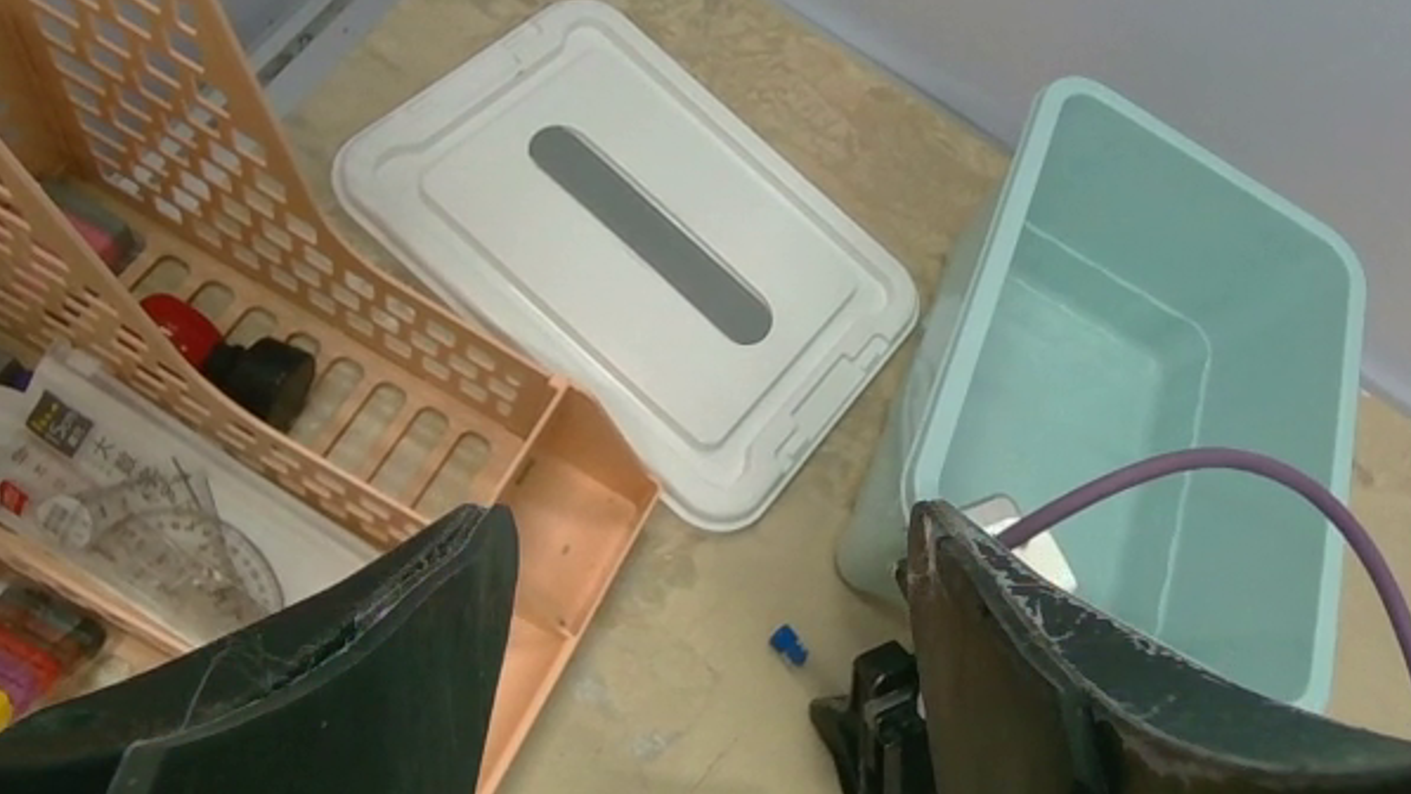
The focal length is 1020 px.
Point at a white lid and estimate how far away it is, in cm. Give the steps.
Location: (568, 190)
Edges: (448, 78), (829, 425)
Span in pixels = √((829 - 448)² + (425 - 78)²) = 515 px
Physical span ≈ 28.6 cm
Depth = focal length · physical span / span in pixels = 1020 · 28.6 / 515 = 56.6 cm
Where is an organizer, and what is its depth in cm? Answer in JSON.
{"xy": [74, 60], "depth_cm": 38.8}
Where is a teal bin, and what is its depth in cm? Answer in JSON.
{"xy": [1147, 310], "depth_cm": 64.5}
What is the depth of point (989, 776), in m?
0.099
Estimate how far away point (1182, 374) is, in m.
0.646
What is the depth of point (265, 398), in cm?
44.2
